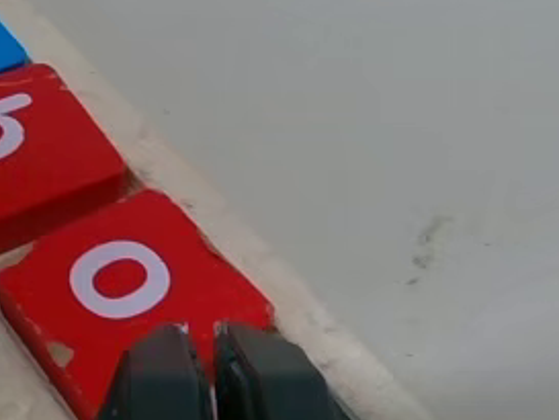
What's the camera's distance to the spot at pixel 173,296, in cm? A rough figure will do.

Estimated at 11 centimetres.

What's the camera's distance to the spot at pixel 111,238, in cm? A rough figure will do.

Estimated at 12 centimetres.

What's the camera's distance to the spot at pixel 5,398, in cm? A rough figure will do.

Estimated at 11 centimetres.

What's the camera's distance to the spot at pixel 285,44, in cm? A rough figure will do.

Estimated at 17 centimetres.

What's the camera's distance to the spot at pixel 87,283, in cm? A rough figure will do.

Estimated at 11 centimetres.

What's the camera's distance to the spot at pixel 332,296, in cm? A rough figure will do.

Estimated at 13 centimetres.

